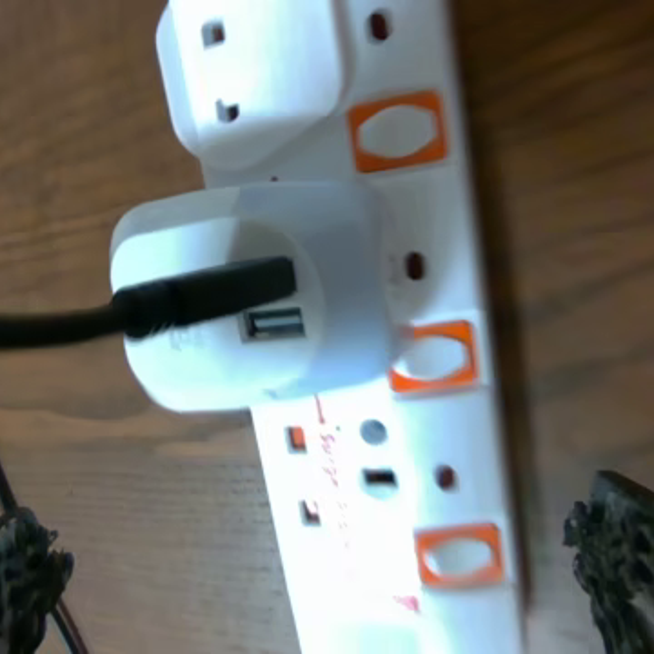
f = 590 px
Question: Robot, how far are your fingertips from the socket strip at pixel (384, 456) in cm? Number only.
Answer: 6.0

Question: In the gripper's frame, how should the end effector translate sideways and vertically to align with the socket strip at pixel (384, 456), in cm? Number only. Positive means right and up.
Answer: [2.3, -2.2]

